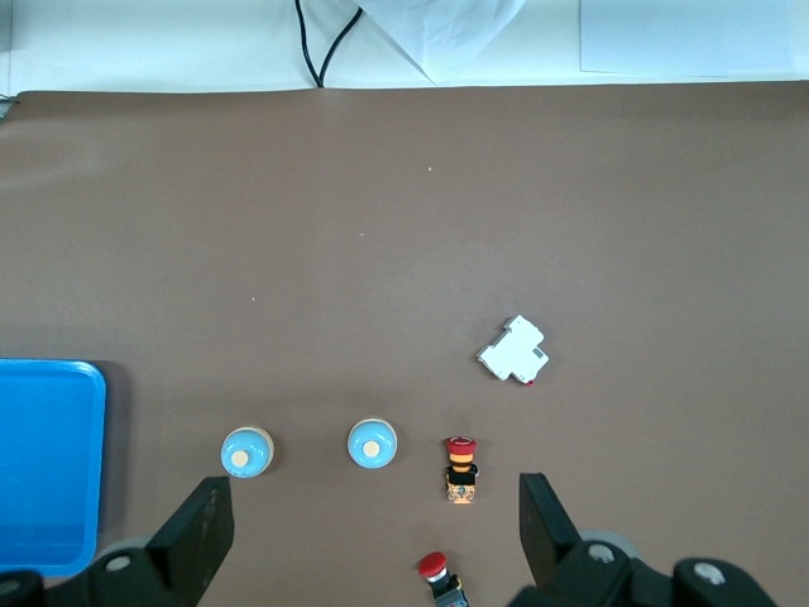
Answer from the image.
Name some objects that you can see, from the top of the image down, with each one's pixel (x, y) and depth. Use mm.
blue plastic tray: [52, 411]; 632 mm
blue round knob: [372, 444]; 601 mm
blue round knob: [245, 452]; 597 mm
toy figure: [462, 474]; 614 mm

